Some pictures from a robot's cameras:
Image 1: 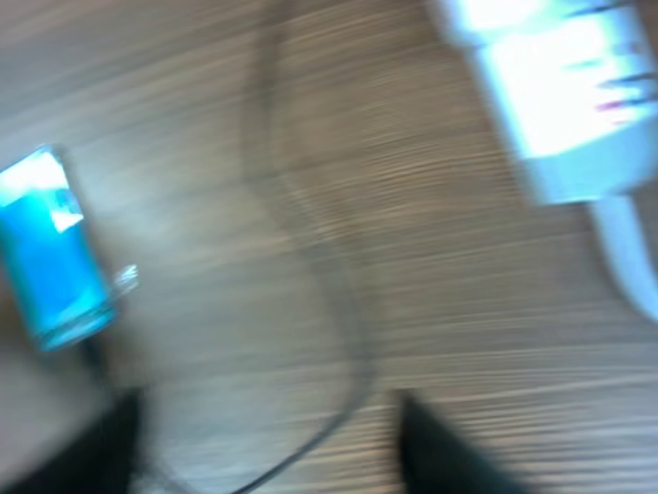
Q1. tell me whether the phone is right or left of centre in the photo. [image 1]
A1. Left.

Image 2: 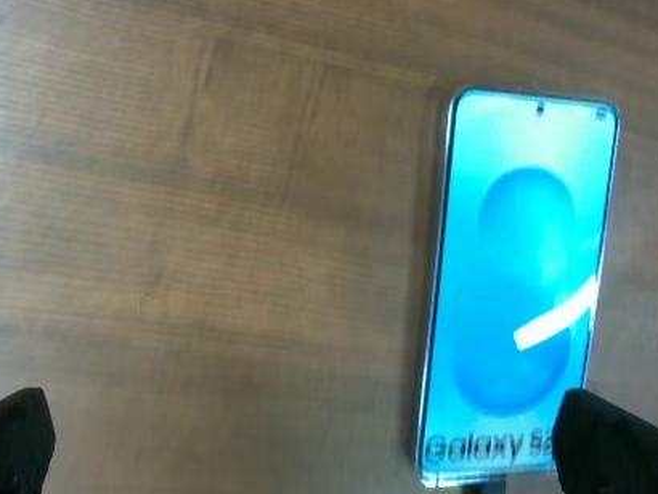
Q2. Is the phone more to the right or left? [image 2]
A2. Right.

